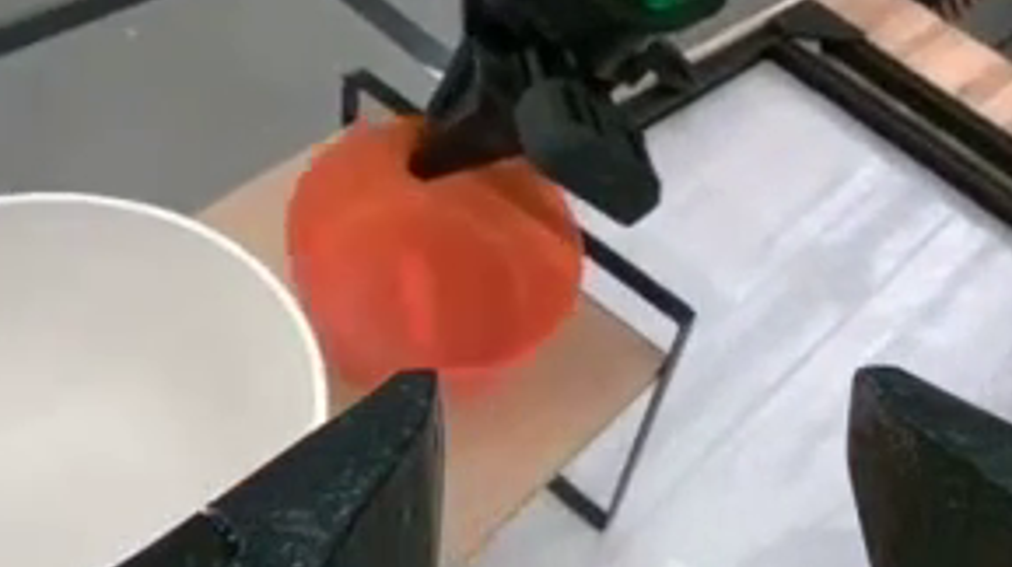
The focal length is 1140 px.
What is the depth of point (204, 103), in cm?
201.9
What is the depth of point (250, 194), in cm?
50.4
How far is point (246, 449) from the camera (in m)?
0.322
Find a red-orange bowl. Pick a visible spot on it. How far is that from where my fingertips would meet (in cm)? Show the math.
Where the fingertips would meet: at (651, 421), depth ~ 11.0 cm
Red-orange bowl: at (435, 260), depth ~ 45.6 cm
Ahead = object depth - fingertip depth = 45.6 - 11.0 = 34.6 cm
Right of the fingertips ~ -5.4 cm
Down from the fingertips ~ -0.4 cm
Distance = sqrt(ahead**2 + right**2 + down**2) = sqrt(34.6**2 + (-5.4)**2 + (-0.4)**2) = 35.0 cm
